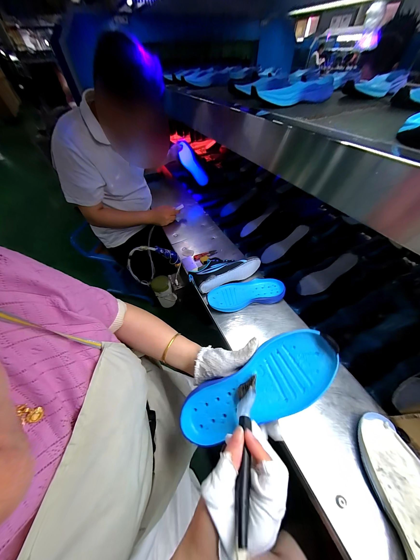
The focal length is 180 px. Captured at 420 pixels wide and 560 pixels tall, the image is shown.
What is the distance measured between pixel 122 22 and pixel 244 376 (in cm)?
172.8

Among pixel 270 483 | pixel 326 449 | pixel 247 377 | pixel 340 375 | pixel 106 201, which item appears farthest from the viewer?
pixel 106 201

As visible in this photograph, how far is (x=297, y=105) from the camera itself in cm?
55.2

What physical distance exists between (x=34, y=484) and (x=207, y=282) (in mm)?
488

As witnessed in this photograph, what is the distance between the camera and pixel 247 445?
8.24 inches

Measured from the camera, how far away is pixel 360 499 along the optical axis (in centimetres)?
33.4

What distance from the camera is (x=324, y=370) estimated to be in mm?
254

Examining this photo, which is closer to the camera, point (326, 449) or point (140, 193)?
point (326, 449)

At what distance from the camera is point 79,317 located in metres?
0.218

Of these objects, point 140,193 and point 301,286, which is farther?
point 140,193

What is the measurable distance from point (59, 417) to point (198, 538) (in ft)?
0.583

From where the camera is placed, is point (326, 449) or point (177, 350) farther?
point (326, 449)

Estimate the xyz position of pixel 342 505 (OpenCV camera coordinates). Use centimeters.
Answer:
(24.2, 41.1, 33.2)

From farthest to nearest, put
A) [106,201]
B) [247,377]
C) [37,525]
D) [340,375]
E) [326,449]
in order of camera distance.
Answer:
1. [106,201]
2. [340,375]
3. [326,449]
4. [247,377]
5. [37,525]

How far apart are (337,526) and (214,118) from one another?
103.2 cm

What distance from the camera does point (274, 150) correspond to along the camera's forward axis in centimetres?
43.8

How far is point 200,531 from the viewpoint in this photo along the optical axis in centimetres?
17.7

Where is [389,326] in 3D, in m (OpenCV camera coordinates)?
(0.594, 0.154, 0.603)

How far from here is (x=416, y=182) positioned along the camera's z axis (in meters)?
0.490

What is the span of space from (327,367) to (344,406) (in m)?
0.289

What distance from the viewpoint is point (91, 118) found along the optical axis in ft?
2.190

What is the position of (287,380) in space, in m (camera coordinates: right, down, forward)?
(0.115, 0.151, 0.272)

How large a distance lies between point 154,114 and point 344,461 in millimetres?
1256
